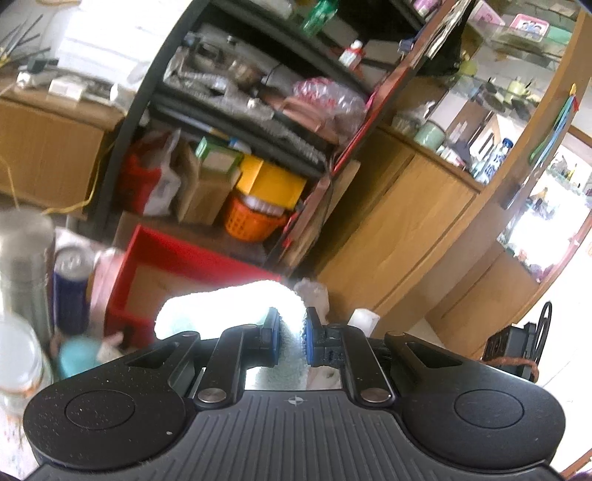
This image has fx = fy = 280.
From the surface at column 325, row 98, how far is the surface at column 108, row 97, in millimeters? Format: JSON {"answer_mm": 579}
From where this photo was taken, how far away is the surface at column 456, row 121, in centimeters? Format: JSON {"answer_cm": 202.0}
